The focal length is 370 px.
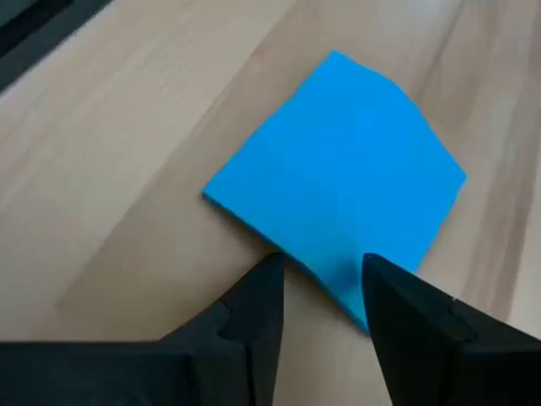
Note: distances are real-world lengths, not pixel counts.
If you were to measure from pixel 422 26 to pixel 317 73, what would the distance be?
7.7cm

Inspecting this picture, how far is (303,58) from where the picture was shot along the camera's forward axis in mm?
143

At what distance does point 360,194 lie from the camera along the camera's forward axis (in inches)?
4.94

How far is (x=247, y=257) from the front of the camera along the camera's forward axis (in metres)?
0.11

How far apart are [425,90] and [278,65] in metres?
0.07

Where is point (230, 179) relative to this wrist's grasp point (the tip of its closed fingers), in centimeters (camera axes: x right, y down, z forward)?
(-2.8, -2.7, 0.6)

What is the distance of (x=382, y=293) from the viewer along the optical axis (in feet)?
0.28

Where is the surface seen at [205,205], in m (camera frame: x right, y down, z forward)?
(-0.020, 0.001, 0.113)

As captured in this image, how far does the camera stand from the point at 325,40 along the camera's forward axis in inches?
5.88

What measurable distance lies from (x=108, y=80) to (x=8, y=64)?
2.6 centimetres

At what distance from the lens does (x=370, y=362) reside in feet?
0.38

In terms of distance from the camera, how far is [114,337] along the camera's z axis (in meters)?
0.10

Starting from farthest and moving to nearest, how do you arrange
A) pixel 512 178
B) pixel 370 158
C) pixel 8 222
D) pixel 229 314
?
pixel 512 178, pixel 370 158, pixel 8 222, pixel 229 314

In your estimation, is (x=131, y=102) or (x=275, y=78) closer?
(x=131, y=102)

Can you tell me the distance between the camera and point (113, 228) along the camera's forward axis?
10.2 centimetres

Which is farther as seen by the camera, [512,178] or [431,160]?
[512,178]

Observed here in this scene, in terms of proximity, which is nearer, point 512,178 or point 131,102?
point 131,102

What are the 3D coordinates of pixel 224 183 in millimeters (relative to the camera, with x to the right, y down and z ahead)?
(-14, -6, 114)

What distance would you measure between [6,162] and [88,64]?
0.04 m

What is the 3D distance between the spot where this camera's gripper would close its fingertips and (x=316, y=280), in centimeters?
1.0

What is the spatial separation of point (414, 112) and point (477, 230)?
0.06 meters

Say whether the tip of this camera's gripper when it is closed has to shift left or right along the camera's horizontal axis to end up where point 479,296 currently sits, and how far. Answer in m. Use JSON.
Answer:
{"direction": "right", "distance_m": 0.067}

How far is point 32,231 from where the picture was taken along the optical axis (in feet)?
0.32

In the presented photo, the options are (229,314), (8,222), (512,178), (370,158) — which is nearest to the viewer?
(229,314)

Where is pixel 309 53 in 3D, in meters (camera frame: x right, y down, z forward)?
(0.016, -0.060, 0.144)

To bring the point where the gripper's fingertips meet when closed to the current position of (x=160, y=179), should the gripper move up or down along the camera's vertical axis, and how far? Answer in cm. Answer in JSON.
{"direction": "up", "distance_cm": 2.6}

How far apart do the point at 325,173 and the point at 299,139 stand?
0.048 ft
